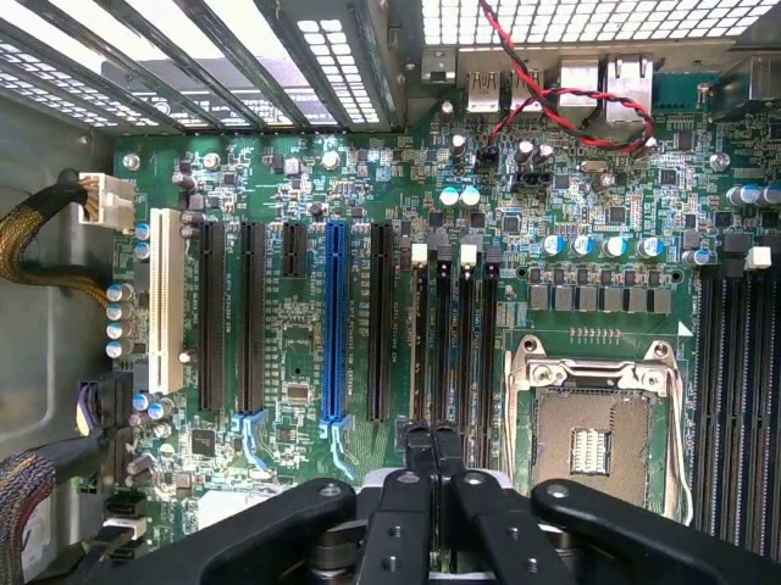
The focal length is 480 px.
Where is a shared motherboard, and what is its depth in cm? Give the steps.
Location: (323, 291)
Edge pixels: (110, 326), (701, 304)
Size in the image = √((701 - 110)² + (326 - 304)²) = 591 px
Physical size ≈ 27.0 cm
Distance = focal length · physical size / size in the image = 480 · 27.0 / 591 = 21.9 cm
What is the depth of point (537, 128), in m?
0.211
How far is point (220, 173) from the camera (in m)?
0.229
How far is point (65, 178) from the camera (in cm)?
21.3
